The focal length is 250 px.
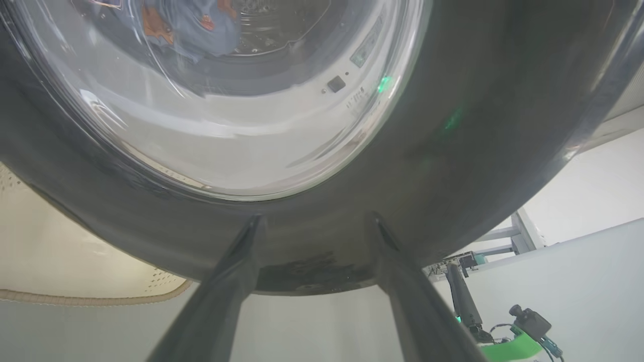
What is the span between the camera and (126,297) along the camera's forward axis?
1.396 feet

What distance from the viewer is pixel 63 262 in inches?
15.11

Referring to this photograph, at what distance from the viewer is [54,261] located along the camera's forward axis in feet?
1.23

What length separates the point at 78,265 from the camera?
1.306 ft

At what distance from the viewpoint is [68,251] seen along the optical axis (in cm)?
39.3
